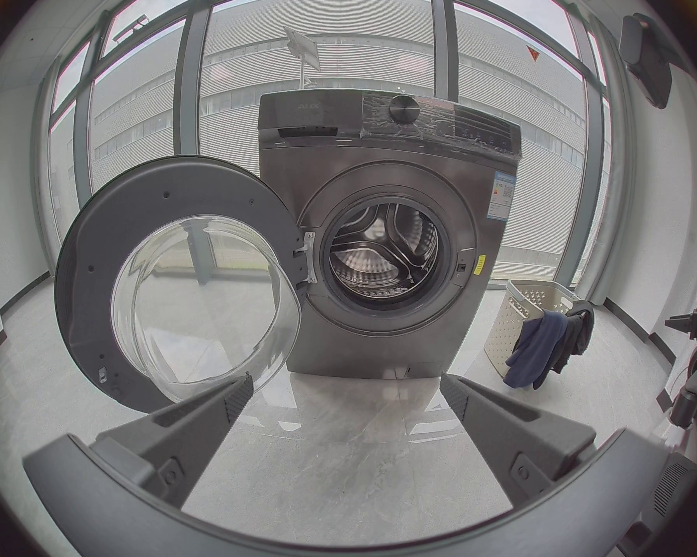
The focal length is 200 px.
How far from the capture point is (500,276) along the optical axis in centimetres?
138.9

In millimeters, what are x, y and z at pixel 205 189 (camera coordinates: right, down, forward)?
(-191, -119, 221)

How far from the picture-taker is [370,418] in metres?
0.562

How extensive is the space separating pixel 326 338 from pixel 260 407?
0.329m

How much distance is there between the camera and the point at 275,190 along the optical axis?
39.7cm

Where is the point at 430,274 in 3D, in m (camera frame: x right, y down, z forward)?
(0.226, -0.011, 0.534)

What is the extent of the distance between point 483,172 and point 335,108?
33.4 centimetres

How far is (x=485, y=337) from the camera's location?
34.96 inches

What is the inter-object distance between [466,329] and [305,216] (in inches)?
22.34

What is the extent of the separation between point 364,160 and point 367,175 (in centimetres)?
3.0

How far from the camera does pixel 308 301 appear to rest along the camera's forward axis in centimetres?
53.0

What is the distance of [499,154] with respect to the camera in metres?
0.331

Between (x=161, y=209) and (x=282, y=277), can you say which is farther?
(x=282, y=277)

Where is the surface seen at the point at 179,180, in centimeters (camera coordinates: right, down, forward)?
(-20.9, -12.3, 18.8)

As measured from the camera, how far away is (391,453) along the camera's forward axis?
459mm

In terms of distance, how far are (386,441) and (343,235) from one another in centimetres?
68.9

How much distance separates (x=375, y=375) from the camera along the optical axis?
669mm

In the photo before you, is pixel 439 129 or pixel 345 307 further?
pixel 345 307

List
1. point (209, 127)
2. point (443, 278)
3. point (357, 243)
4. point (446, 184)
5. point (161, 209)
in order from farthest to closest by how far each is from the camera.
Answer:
point (209, 127) > point (357, 243) > point (443, 278) > point (446, 184) > point (161, 209)

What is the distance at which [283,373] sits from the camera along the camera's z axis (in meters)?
0.692

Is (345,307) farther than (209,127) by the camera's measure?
No

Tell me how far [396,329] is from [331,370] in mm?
276

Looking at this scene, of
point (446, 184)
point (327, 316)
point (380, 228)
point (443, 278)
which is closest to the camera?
point (446, 184)
